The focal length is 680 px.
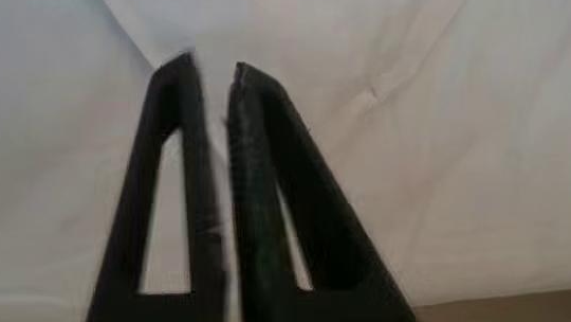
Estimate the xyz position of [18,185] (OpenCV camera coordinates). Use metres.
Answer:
(-0.064, 0.006, 0.158)

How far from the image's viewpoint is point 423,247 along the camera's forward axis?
255 mm

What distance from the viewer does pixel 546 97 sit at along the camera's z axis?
10.73 inches

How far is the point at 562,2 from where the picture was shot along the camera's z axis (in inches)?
10.64

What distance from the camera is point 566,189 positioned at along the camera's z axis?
292 millimetres

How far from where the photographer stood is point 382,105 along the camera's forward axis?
22.2cm

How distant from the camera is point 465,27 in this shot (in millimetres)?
243

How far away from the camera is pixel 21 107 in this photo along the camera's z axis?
153 millimetres

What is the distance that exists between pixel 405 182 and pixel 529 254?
8.6 centimetres

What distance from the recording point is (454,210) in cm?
25.8

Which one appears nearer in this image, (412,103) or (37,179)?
(37,179)

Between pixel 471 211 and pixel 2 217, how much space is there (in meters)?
0.170

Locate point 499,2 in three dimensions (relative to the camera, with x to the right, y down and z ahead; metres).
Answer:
(0.074, -0.056, 0.252)

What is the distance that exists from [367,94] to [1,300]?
12.0 centimetres

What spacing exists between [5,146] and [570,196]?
8.96 inches

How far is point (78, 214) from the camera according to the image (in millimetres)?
170

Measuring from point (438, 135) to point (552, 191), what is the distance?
0.236 feet

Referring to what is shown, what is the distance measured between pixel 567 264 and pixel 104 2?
0.241 metres

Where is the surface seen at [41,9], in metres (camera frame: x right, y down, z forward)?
(-0.056, -0.035, 0.149)
